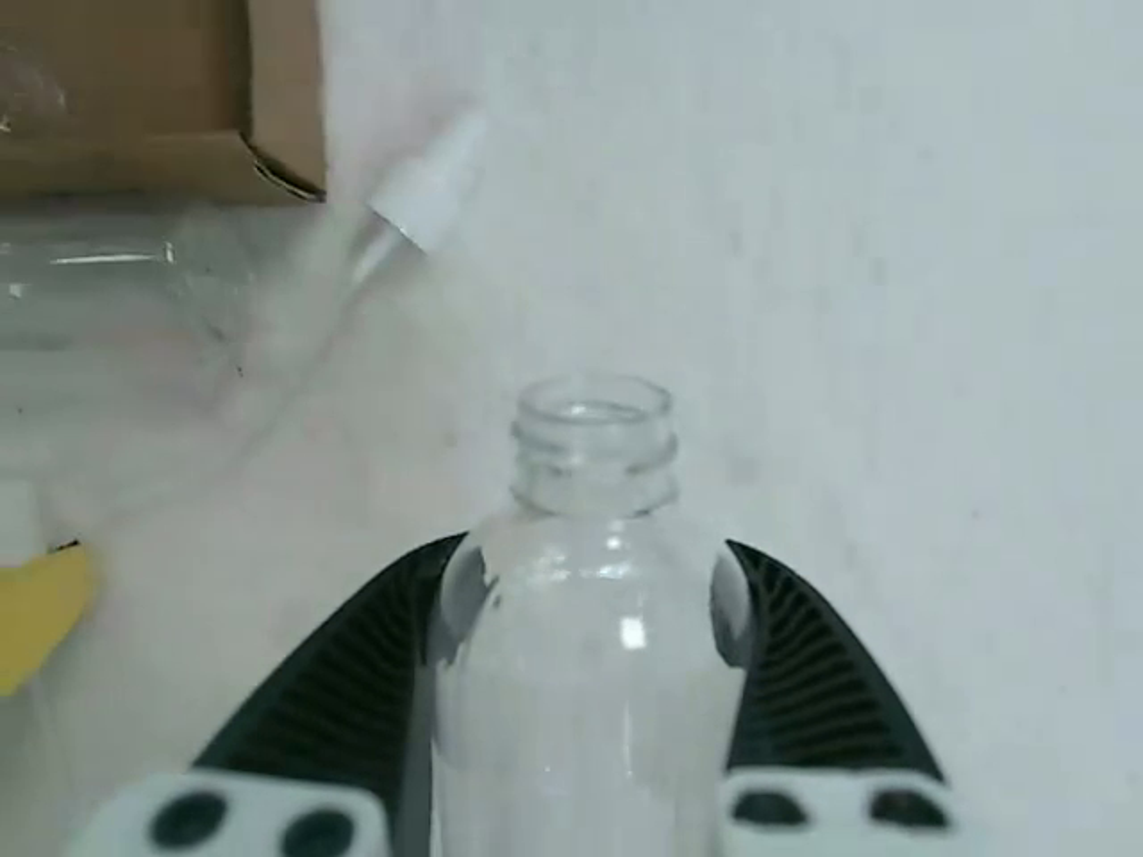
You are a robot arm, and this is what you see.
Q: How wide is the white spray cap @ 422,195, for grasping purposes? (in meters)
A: approximately 0.017 meters
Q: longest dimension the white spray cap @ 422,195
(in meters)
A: approximately 0.040 meters
